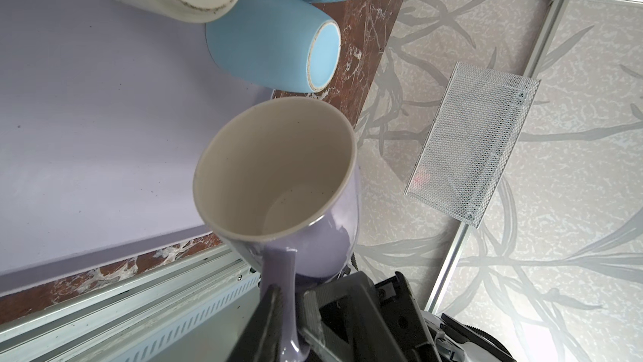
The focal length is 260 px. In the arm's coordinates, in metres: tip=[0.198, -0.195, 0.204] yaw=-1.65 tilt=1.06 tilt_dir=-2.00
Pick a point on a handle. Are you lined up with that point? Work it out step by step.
Handle: pixel (279, 261)
Spot straight below the gripper: (54, 122)
Gap right in the image: about 0.007 m
Gap up in the image: about -0.008 m
Image right, in the arm's axes = (cos(yaw), sin(yaw)) = (cos(-1.65), sin(-1.65)) = (-0.079, -0.997)
Image up, in the arm's axes = (-sin(yaw), cos(yaw)) = (0.997, -0.079)
Move = gap right * image right + gap up * image up = 0.007 * (-0.079, -0.997) + (-0.008) * (0.997, -0.079) = (-0.009, -0.006) m
Target = tip + move = (0.198, -0.195) + (-0.009, -0.006) = (0.189, -0.201) m
Length of the move = sqrt((-0.009)^2 + (-0.006)^2) = 0.011 m
Lined up (within 0.02 m)? 0.011 < 0.02, so yes
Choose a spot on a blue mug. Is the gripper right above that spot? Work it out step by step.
Blue mug: pixel (274, 40)
Spot straight below the gripper: (54, 122)
Gap right in the image: about 0.135 m
Gap up in the image: about 0.017 m
Image right, in the arm's axes = (cos(yaw), sin(yaw)) = (cos(-1.65), sin(-1.65)) = (-0.079, -0.997)
Image up, in the arm's axes = (-sin(yaw), cos(yaw)) = (0.997, -0.079)
Move = gap right * image right + gap up * image up = 0.135 * (-0.079, -0.997) + 0.017 * (0.997, -0.079) = (0.006, -0.136) m
Target = tip + move = (0.198, -0.195) + (0.006, -0.136) = (0.204, -0.331) m
Length of the move = sqrt(0.006^2 + (-0.136)^2) = 0.136 m
Lined up (within 0.02 m)? 0.136 >= 0.02, so no
